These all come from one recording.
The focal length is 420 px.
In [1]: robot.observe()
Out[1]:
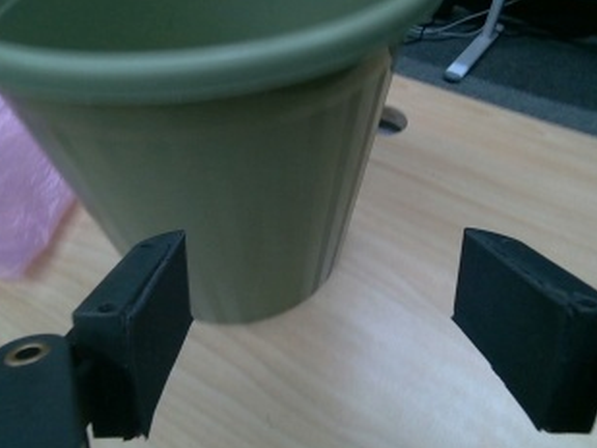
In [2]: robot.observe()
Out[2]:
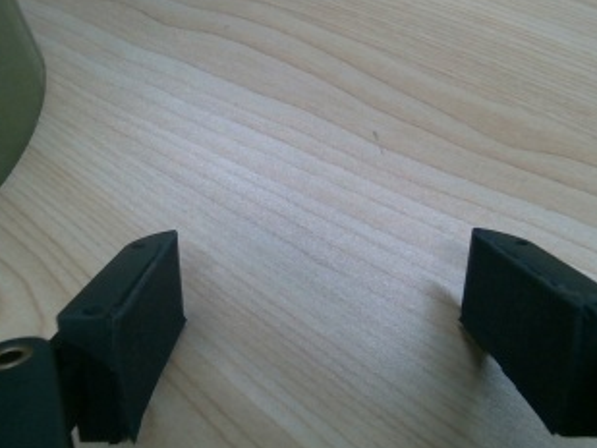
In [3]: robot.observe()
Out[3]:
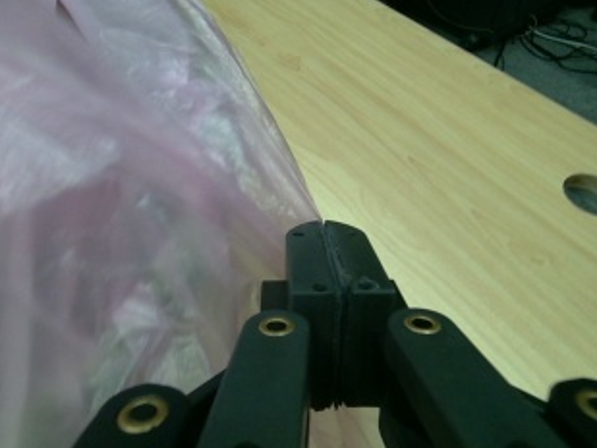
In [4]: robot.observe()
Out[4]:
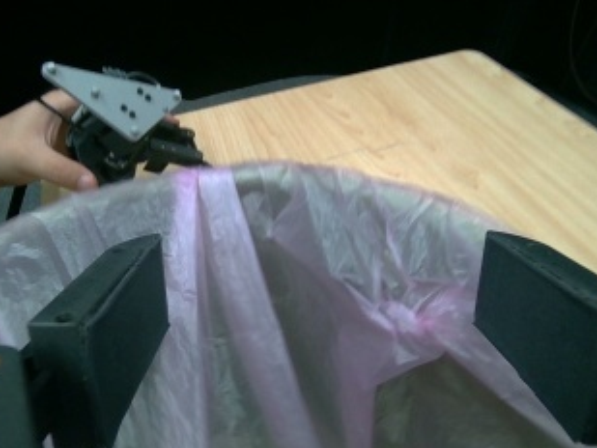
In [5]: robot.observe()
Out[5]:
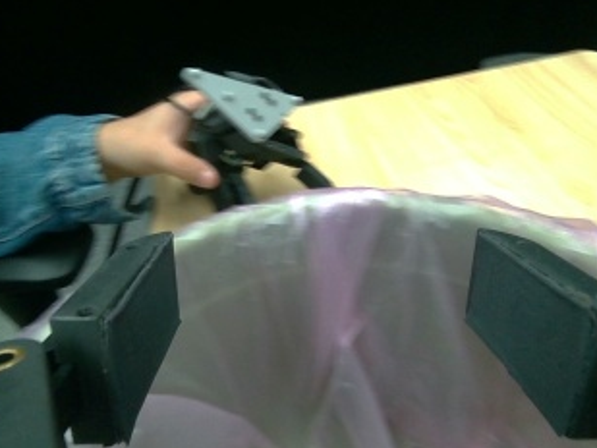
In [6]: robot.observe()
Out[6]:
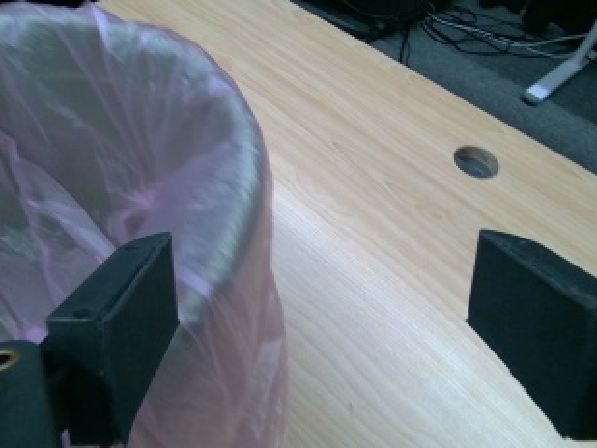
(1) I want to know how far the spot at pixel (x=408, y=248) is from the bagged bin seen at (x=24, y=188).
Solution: 30.6 cm
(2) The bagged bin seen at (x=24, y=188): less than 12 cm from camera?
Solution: No
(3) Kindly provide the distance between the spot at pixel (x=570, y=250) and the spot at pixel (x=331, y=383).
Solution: 26.7 cm
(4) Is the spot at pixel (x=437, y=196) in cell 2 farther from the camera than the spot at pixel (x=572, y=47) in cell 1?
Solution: No
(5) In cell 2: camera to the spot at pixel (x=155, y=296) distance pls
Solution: 7.5 cm
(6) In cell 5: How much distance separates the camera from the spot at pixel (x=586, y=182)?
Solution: 41.3 cm
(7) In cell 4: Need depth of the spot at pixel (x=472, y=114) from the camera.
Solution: 50.6 cm
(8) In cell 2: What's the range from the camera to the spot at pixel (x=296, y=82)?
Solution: 14.7 cm
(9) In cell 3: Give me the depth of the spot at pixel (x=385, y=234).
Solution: 33.6 cm
